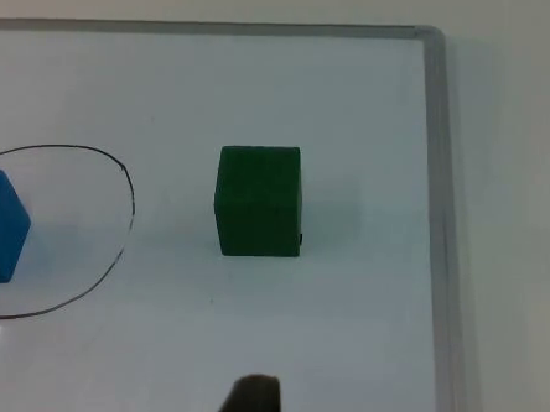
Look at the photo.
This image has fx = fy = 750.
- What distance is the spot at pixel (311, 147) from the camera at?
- Around 53.0 centimetres.
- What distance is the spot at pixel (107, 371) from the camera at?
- Around 42.5 centimetres.
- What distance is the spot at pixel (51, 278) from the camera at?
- Around 47.1 centimetres.
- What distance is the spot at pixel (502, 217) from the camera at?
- Around 47.9 centimetres.
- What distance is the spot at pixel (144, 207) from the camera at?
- Around 50.5 centimetres.
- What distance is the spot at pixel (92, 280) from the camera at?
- Around 46.8 centimetres.
